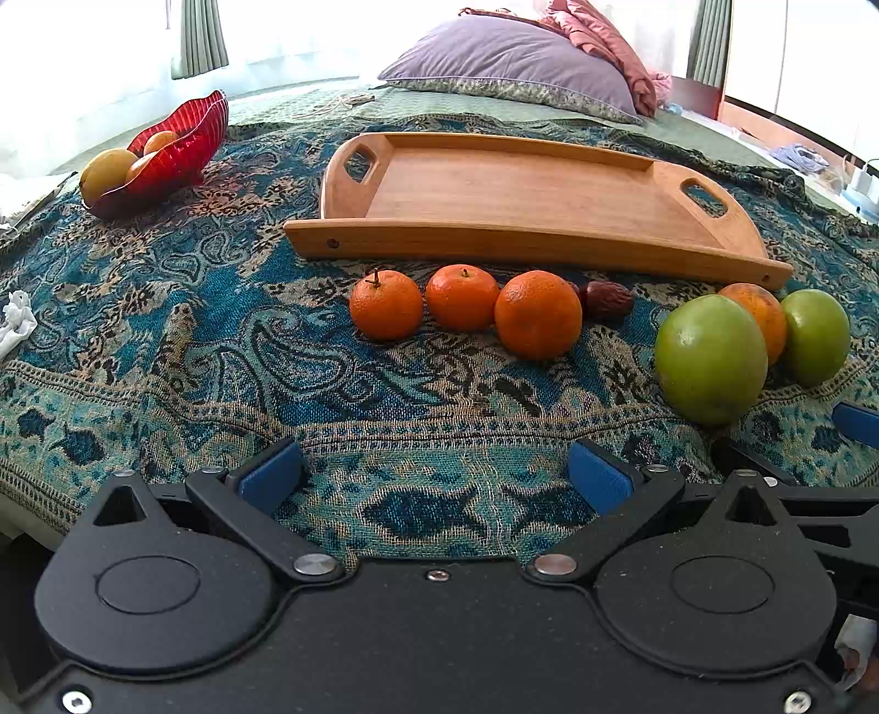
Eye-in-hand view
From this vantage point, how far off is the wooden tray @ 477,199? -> Approx. 31.3 centimeters.
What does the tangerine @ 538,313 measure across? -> Approx. 4.1 centimeters.
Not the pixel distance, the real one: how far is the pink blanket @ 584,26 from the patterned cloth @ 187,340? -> Approx. 130.5 centimeters.
